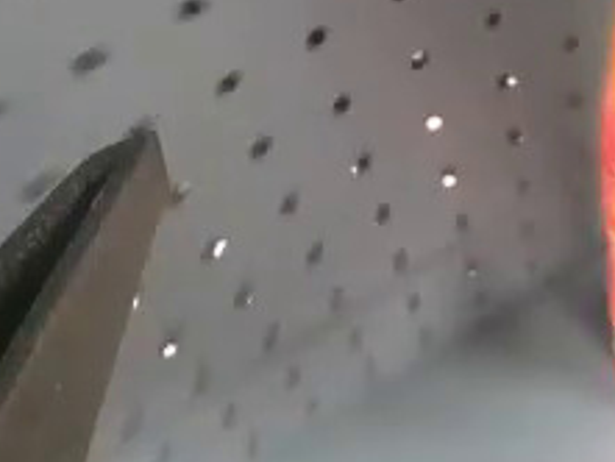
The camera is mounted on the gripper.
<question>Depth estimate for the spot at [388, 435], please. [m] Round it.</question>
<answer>I'd say 0.33 m.</answer>
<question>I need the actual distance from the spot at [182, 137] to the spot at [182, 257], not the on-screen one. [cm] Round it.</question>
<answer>~4 cm</answer>
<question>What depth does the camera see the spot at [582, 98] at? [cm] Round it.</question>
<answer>The camera is 29 cm from the spot at [582, 98].</answer>
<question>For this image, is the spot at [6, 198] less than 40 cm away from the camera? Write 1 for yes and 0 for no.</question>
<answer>1</answer>
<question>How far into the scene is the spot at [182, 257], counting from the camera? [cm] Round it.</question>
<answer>It's roughly 24 cm from the lens.</answer>
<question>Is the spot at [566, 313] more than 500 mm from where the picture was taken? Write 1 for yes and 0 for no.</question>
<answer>0</answer>
